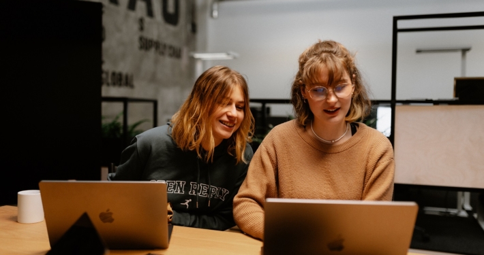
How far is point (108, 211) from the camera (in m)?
1.06
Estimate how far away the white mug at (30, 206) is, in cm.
142.8
